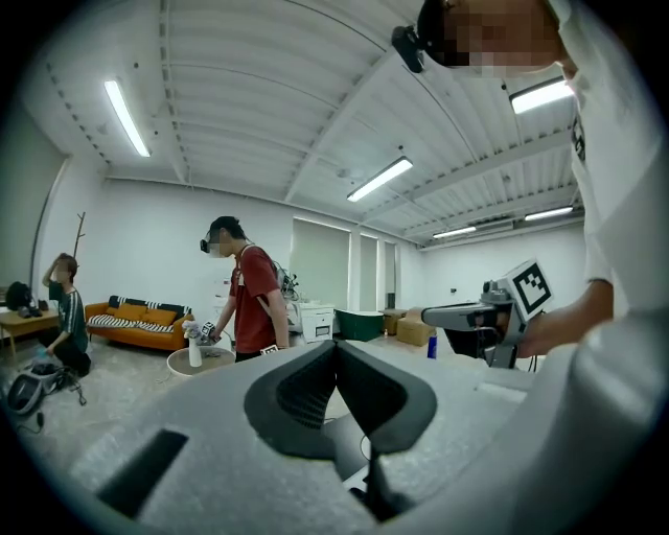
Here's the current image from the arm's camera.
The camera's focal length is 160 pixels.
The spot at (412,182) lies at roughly 242.7 centimetres from the camera.
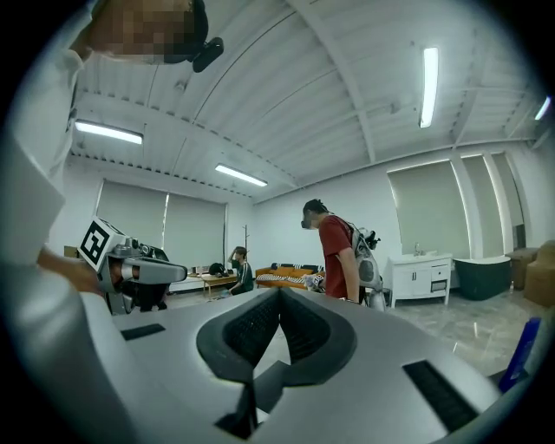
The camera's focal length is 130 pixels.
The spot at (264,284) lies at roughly 323.4 centimetres from the camera.
